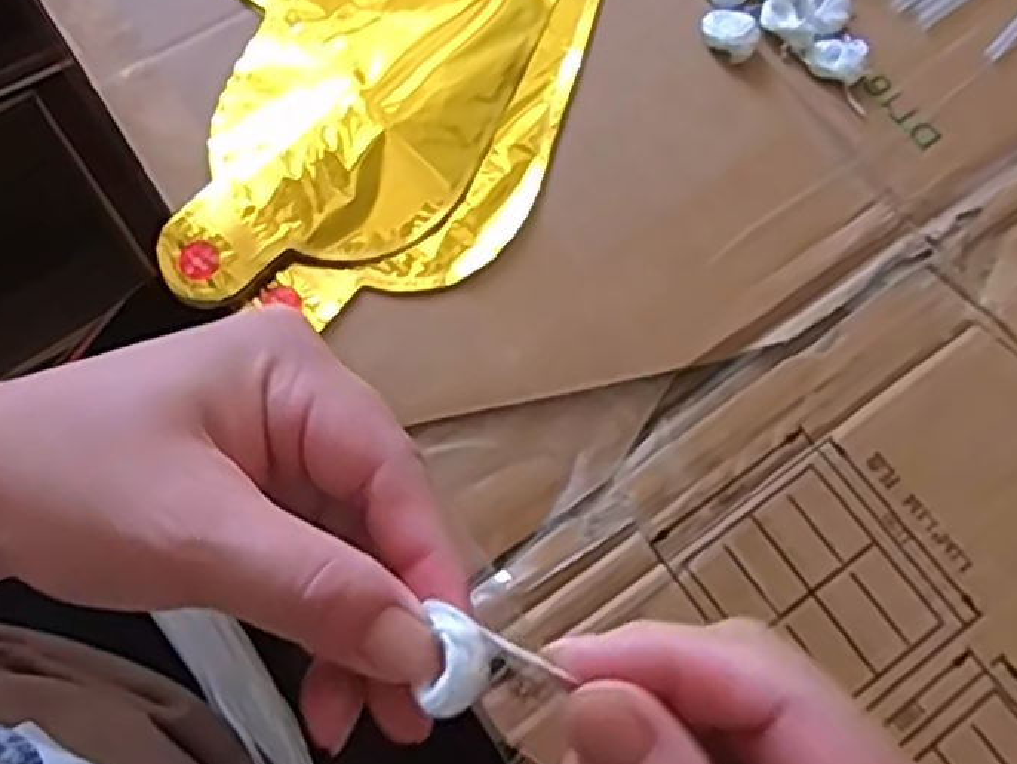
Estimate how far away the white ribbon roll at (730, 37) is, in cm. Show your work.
Opposite edges: (700, 31), (761, 31)
Actual size ~ 2.6 cm
Apparent size = 761 - 700 = 61 px
Focal length ~ 1030 px
Distance from the camera = focal length * actual size / apparent size = 1030 * 2.6 / 61 = 43.9 cm
